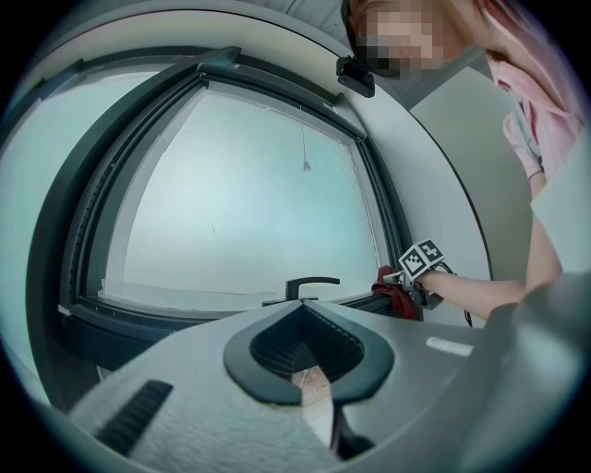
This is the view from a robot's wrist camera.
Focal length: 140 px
The distance between the lens and the spot at column 247, row 212 is 30 centimetres.
The spot at column 309, row 170 lies at roughly 45 centimetres from the camera.
From the lens, the spot at column 379, row 125 is about 59 centimetres away.
Of the spot at column 385, row 299 and the spot at column 392, row 167, nearest the camera position is the spot at column 385, row 299.
In this photo, of the spot at column 350, row 197 and the spot at column 185, row 286, the one closer to the camera is the spot at column 185, row 286.
